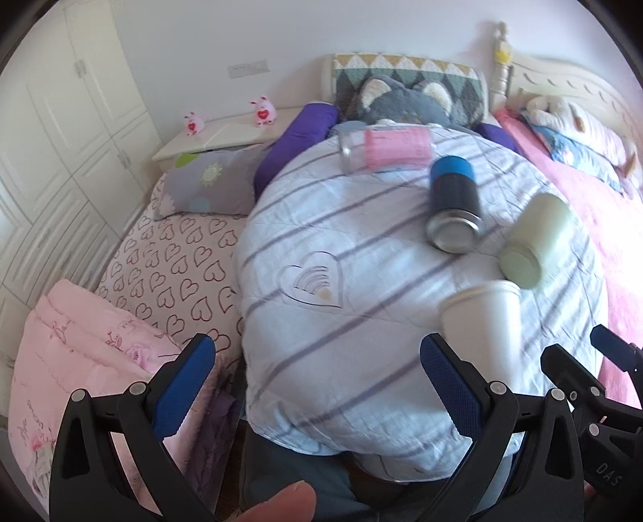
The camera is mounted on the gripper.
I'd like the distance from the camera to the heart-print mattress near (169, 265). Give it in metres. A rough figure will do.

Approximately 0.88 m

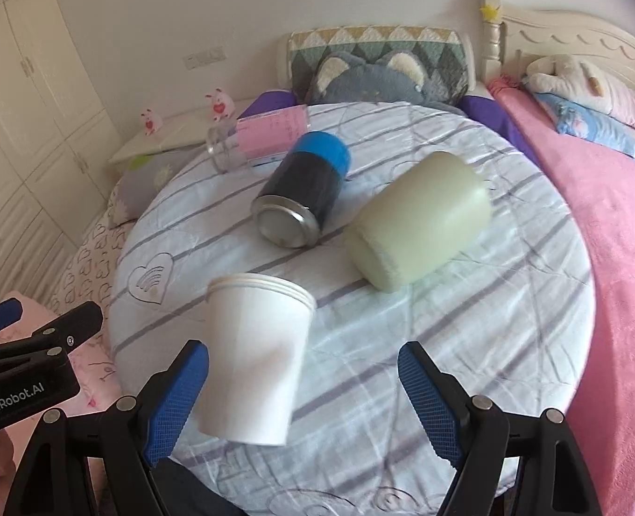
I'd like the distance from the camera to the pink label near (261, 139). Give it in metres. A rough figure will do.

Approximately 0.33 m

